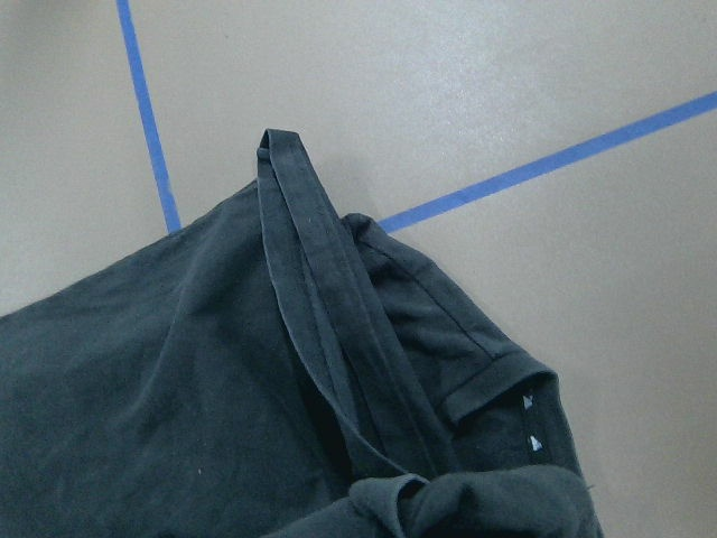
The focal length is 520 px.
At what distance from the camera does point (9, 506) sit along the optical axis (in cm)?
31.0

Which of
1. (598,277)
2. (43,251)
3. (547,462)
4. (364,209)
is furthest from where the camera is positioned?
(43,251)

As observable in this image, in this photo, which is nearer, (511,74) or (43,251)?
(511,74)

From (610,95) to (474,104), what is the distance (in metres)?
0.08

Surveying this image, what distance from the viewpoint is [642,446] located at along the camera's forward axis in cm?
26.2

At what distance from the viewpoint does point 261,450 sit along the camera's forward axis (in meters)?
0.28

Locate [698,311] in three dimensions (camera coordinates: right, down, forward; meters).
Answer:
(0.179, 0.023, 0.273)

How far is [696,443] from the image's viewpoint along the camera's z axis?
0.26 m

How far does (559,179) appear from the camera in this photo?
0.31 metres

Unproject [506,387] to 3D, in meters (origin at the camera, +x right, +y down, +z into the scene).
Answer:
(0.074, 0.061, 0.261)

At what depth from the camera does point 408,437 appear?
25.4 centimetres

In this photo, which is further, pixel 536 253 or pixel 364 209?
pixel 364 209

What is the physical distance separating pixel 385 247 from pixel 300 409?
0.338 ft

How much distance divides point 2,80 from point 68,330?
231 mm

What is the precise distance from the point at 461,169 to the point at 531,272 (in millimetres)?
77

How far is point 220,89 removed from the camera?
0.37 metres

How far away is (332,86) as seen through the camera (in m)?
0.35

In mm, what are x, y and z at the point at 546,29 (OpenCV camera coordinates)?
(120, -154, 334)

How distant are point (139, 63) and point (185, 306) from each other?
0.677 ft

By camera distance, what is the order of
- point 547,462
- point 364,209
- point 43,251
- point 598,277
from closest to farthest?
point 547,462 → point 598,277 → point 364,209 → point 43,251

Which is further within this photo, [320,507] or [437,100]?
[437,100]

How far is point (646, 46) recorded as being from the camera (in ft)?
1.04

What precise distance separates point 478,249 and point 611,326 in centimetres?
8.2
